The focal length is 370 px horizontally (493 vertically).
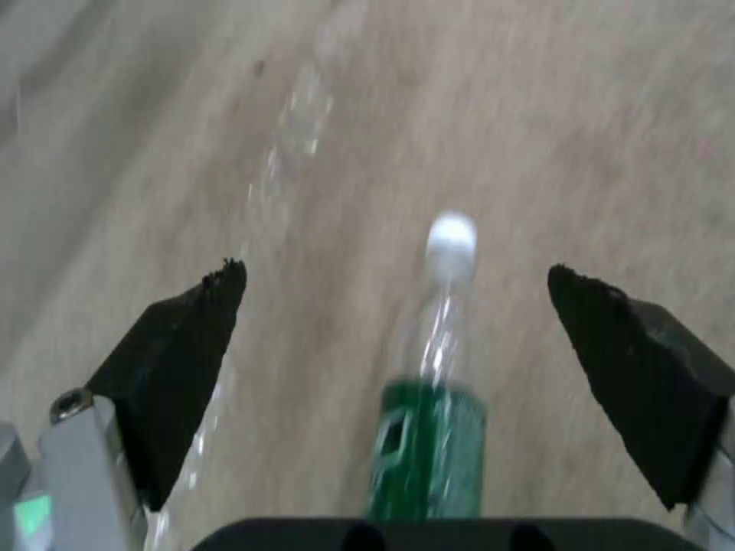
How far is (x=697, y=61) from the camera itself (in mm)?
315

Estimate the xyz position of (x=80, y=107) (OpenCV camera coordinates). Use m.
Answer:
(-0.325, -0.144, 0.416)

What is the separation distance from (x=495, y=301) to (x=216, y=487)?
217 millimetres

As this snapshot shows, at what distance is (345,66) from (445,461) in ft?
1.02

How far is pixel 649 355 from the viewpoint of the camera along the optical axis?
0.274ft

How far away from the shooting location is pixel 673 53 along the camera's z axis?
32.2 cm

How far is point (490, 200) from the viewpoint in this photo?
0.972ft

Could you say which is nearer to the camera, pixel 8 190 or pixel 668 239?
pixel 668 239

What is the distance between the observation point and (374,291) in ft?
0.93

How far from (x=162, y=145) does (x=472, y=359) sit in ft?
1.10

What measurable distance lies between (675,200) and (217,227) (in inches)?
14.43

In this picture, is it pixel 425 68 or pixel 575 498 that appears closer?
pixel 575 498

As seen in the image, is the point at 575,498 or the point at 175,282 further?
the point at 175,282

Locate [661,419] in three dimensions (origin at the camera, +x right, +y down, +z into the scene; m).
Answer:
(0.064, 0.024, 0.081)

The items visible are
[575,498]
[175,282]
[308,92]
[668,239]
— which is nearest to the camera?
[575,498]

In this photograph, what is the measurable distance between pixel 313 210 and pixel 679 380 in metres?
0.27

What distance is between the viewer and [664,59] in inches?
12.65

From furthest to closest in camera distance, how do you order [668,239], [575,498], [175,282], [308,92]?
[308,92]
[175,282]
[668,239]
[575,498]

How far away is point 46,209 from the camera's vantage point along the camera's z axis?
36.7cm

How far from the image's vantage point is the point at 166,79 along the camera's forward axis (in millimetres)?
410

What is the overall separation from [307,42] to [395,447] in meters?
0.34

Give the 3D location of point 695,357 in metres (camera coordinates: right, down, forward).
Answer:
(0.069, 0.013, 0.078)

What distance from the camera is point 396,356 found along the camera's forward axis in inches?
10.35
